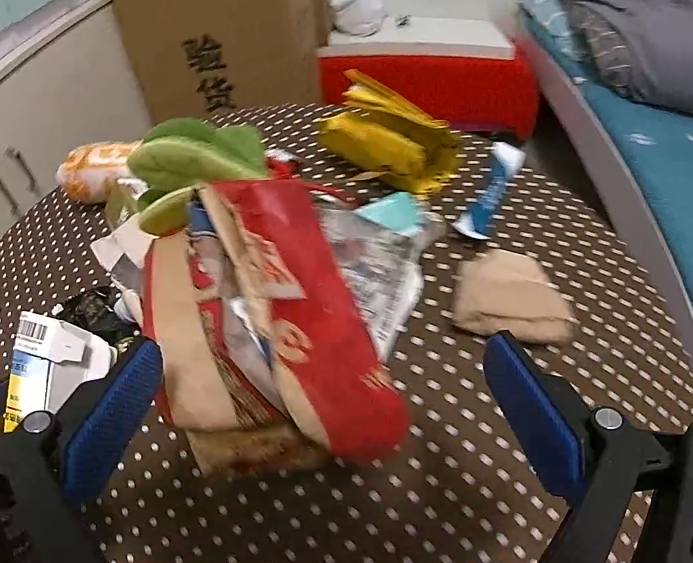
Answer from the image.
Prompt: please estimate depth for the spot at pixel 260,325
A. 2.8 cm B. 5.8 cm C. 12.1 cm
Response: C. 12.1 cm

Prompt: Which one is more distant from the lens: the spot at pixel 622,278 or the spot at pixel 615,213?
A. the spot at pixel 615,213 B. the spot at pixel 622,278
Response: A. the spot at pixel 615,213

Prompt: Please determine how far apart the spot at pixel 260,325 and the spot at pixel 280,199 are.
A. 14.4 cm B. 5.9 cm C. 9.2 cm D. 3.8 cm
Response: B. 5.9 cm

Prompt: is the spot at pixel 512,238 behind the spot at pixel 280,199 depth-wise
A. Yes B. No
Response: A. Yes

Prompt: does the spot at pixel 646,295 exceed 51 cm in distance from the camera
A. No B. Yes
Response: A. No

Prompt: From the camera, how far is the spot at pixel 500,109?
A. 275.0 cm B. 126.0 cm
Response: B. 126.0 cm

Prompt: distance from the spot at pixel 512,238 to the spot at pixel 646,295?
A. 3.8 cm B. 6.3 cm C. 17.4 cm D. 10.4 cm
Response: D. 10.4 cm

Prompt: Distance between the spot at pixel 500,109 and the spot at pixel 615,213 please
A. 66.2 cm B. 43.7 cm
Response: A. 66.2 cm

